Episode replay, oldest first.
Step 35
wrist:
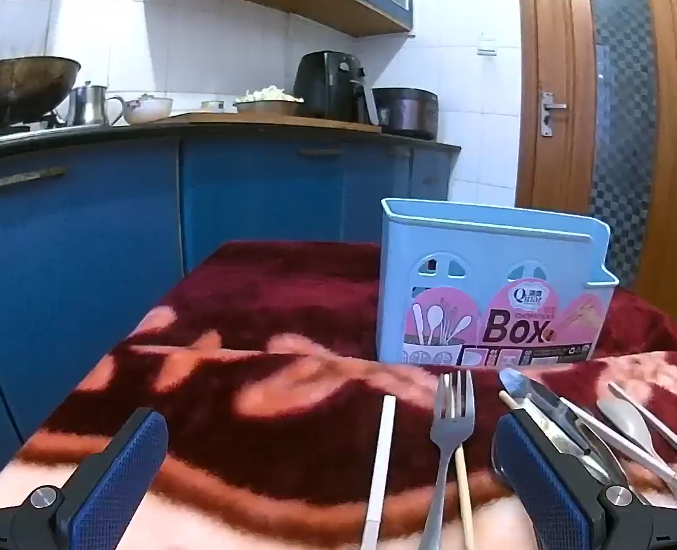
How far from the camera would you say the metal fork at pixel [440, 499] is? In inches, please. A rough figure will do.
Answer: ~6 inches
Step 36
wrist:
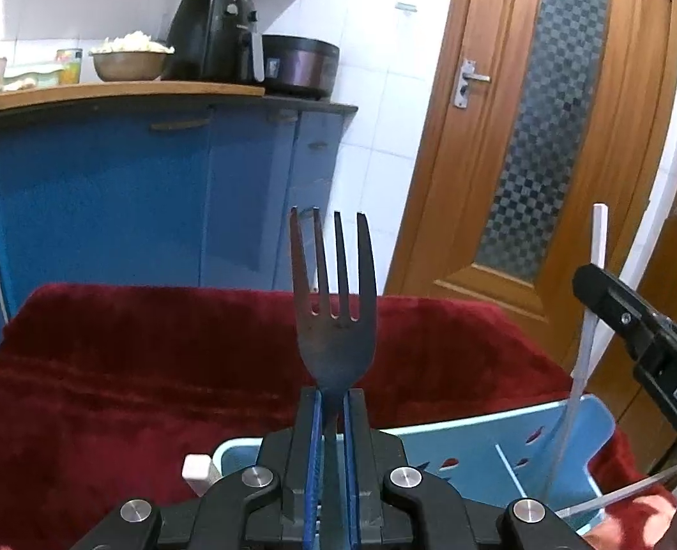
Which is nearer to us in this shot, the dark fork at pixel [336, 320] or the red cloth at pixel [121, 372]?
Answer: The dark fork
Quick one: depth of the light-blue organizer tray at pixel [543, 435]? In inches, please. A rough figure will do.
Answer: ~7 inches
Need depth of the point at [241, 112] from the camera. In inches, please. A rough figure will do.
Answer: ~31 inches
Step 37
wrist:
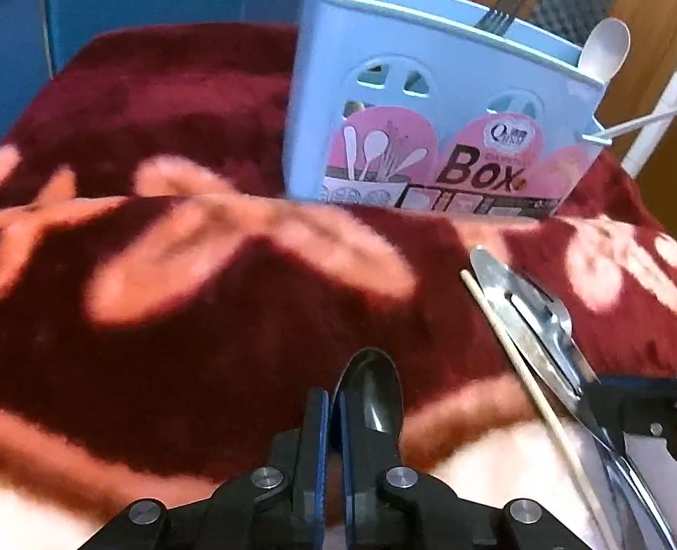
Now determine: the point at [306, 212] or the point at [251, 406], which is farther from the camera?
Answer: The point at [306, 212]
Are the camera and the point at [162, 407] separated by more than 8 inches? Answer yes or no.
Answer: No
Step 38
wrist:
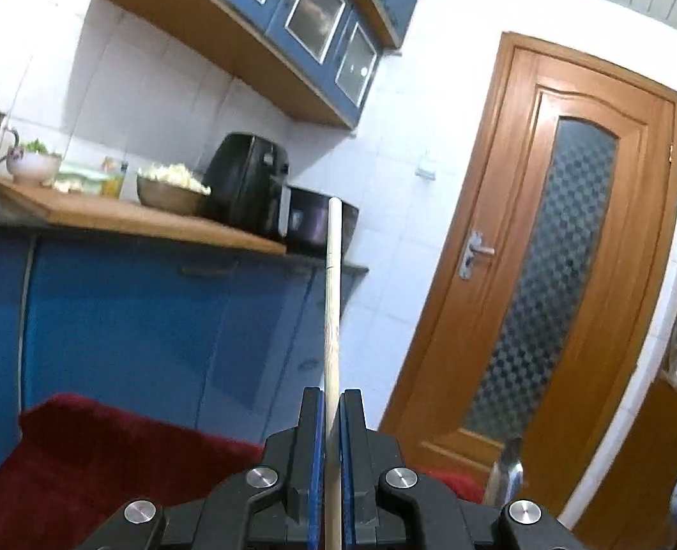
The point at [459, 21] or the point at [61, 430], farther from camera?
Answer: The point at [459, 21]
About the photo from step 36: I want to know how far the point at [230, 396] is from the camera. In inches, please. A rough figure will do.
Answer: ~11 inches
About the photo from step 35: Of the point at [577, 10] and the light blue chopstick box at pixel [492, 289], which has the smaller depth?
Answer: The light blue chopstick box at pixel [492, 289]
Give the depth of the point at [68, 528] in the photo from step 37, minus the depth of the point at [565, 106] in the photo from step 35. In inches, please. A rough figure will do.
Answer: -45 inches
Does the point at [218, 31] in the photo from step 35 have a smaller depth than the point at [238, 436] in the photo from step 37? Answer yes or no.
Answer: No
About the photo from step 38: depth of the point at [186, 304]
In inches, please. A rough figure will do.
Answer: ~28 inches
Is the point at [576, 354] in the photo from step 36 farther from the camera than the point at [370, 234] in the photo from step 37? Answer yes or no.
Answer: Yes
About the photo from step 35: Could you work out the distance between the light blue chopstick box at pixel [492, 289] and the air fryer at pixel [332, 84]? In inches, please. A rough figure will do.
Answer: ~44 inches
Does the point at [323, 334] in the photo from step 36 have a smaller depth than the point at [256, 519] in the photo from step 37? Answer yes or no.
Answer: No
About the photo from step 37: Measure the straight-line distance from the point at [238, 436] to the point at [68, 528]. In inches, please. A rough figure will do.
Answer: ~3 inches
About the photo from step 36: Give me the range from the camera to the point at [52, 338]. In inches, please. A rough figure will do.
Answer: ~11 inches
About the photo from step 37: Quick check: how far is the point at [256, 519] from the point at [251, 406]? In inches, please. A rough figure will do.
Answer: ~2 inches
